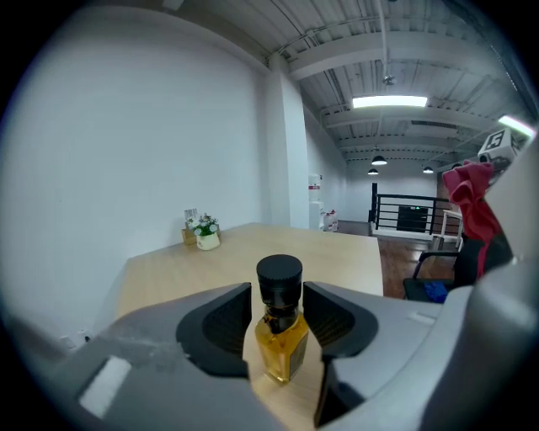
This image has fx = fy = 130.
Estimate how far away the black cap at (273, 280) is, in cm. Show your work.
Actual size ≈ 3.3 cm
Endpoints: (258, 280), (301, 280)
Size in the image = 301 − 258 = 43 px
Depth = focal length × actual size / size in the image = 130 × 3.3 / 43 = 10.0 cm
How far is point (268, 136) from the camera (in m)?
1.31
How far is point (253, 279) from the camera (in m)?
0.39
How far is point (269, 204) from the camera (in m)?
1.47
